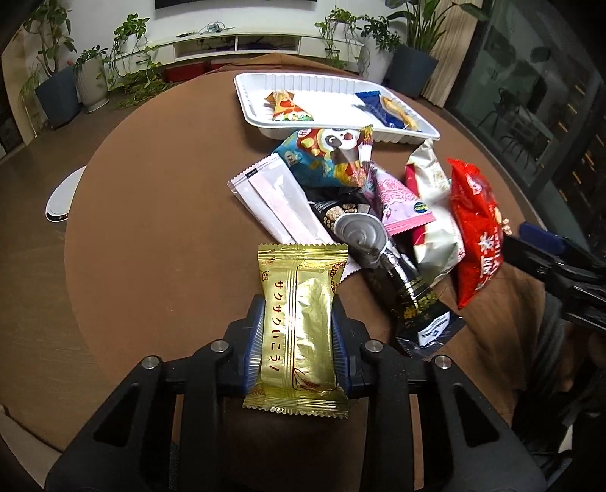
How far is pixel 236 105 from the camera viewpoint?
1.110 feet

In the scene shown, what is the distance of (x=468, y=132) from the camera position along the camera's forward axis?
2.051 meters

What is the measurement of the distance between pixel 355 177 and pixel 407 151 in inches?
7.33

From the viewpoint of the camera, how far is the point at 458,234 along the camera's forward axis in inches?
6.39

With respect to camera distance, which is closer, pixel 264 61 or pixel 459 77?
pixel 264 61

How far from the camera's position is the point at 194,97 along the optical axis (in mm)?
350

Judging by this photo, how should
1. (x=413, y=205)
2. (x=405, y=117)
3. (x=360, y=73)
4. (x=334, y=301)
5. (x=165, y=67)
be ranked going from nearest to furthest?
1. (x=334, y=301)
2. (x=413, y=205)
3. (x=405, y=117)
4. (x=165, y=67)
5. (x=360, y=73)

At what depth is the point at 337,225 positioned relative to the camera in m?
0.180

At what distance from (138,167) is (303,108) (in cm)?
27.4

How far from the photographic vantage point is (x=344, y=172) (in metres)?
0.192

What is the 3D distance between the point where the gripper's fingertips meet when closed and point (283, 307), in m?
0.031

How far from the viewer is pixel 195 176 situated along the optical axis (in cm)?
23.5

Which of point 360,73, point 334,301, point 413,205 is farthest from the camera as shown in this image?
point 360,73

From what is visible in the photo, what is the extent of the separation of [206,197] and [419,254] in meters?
0.201

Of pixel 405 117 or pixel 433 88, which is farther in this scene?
pixel 433 88

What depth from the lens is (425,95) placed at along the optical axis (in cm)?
225.9

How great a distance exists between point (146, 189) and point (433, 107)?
3.248 m

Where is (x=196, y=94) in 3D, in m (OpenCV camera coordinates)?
(-0.200, -0.298, 0.356)

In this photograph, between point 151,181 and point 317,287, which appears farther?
point 151,181

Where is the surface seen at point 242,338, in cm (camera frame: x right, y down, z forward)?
(-2.0, 3.4, 8.0)

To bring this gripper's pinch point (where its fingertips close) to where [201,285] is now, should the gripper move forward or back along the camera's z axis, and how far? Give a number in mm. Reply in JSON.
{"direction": "forward", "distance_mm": 38}

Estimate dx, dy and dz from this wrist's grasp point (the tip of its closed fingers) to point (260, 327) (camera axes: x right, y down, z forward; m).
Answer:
(-0.015, -0.001, -0.039)

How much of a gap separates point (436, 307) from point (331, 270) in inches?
3.71

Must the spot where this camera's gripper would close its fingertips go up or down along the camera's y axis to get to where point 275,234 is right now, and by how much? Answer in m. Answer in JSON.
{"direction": "up", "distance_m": 0.044}

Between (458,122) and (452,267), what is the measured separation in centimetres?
321.1

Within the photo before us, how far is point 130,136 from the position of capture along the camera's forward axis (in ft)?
0.890

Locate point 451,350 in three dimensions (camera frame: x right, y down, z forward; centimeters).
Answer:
(14.4, 9.8, 16.7)
